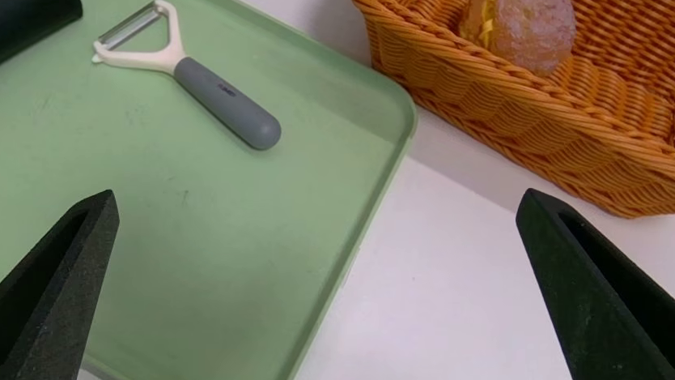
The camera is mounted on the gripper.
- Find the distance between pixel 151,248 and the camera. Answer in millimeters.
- approx. 294 millimeters
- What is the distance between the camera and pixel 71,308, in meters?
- approx. 0.085 meters
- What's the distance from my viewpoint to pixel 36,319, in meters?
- approx. 0.074 meters
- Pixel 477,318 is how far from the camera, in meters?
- approx. 0.330 meters
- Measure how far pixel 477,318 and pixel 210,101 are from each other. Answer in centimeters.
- approx. 21.7 centimeters
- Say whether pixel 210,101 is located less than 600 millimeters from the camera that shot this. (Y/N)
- Y
